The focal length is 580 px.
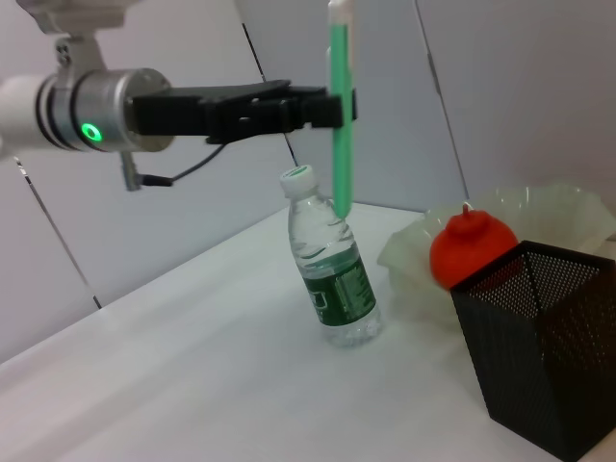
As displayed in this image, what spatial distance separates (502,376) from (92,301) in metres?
0.714

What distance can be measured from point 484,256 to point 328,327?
162 mm

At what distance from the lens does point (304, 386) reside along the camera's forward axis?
0.530m

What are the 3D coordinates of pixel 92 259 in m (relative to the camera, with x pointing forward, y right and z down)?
(0.902, -0.340, 0.042)

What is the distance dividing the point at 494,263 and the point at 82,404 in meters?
0.483

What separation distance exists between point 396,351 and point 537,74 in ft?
0.956

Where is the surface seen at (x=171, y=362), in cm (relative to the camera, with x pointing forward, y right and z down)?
(66.2, -16.1, 14.7)

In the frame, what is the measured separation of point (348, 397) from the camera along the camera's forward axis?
494 millimetres

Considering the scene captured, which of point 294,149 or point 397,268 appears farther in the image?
point 294,149

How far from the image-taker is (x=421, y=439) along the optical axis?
0.422 metres

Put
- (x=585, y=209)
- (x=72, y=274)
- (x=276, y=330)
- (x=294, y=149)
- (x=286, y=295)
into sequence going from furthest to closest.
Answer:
(x=294, y=149)
(x=72, y=274)
(x=286, y=295)
(x=276, y=330)
(x=585, y=209)

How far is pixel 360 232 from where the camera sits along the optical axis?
2.692 feet

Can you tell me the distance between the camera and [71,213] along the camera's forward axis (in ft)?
2.869

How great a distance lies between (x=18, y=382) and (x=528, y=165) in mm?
674

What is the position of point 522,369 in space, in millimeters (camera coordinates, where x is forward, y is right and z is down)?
(351, 124, 82)

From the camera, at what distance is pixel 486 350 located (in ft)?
1.232

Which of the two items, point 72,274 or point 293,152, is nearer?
point 72,274

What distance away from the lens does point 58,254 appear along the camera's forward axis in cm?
87.3

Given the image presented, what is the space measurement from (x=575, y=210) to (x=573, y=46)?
150 mm

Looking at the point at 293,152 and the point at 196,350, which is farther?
the point at 293,152

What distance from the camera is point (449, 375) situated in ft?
1.558

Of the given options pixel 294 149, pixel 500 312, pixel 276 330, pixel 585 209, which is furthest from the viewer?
pixel 294 149

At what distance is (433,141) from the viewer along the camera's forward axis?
715mm
